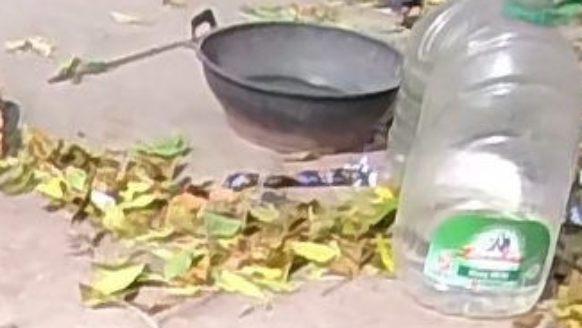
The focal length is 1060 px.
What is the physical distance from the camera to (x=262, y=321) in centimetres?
133.8

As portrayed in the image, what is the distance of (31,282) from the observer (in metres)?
1.333

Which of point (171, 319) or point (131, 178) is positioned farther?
point (131, 178)

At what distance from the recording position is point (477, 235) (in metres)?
1.343

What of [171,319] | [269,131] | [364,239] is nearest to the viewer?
[171,319]

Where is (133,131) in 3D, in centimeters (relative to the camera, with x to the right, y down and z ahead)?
(-26.5, -5.4, 178.4)

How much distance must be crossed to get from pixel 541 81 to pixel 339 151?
0.564 metres

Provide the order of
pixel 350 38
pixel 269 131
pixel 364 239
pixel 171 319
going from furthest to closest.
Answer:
pixel 350 38, pixel 269 131, pixel 364 239, pixel 171 319

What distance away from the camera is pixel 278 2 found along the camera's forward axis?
8.943 ft

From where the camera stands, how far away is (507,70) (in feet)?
4.348

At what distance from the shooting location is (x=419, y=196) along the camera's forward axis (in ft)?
5.082

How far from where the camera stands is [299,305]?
54.23 inches

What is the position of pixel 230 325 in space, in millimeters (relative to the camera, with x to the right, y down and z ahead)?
(-76, 200, 1319)

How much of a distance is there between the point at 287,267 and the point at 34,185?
0.405 metres

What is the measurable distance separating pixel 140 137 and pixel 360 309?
22.81 inches

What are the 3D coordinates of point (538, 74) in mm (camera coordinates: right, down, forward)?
(307, -111, 1318)

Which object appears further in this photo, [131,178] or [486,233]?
[131,178]

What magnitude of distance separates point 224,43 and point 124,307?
0.704 m

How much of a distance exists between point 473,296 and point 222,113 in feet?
2.044

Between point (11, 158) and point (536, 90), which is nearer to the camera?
point (536, 90)

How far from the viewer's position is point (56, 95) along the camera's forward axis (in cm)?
186.4

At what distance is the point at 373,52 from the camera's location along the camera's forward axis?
2.029 metres

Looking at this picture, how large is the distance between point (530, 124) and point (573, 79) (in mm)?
92
